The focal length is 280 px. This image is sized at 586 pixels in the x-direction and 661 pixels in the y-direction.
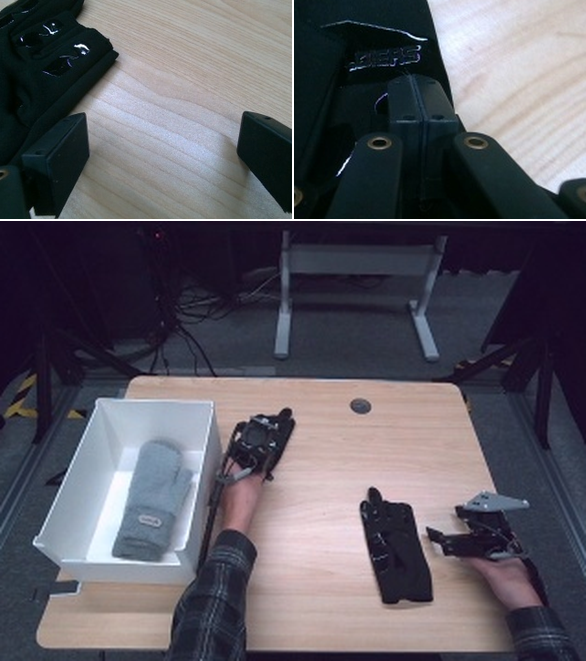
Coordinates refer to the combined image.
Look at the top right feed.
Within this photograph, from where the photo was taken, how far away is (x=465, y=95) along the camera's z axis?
0.405 ft

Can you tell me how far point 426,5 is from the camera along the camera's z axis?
11.7 centimetres

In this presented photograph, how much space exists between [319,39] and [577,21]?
0.397 feet

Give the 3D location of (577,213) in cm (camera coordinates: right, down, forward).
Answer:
(2.7, 2.1, 6.2)

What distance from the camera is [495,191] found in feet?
0.203

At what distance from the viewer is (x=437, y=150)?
0.087 metres

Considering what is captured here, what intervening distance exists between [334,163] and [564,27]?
0.122m

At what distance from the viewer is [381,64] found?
4.02 inches

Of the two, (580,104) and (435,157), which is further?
(580,104)

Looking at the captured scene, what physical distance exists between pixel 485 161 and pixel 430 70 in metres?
0.046

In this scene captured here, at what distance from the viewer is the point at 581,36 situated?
0.144 m

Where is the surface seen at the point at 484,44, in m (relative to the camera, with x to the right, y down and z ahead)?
(0.019, -0.030, 0.133)

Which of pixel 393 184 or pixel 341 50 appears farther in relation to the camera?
pixel 341 50

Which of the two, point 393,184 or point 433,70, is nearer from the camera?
point 393,184

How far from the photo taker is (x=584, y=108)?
0.433 feet

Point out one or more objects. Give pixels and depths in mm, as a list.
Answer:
- glove (313,79): 95 mm

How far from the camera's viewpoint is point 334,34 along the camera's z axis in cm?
10.2

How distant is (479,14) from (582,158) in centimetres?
7.7
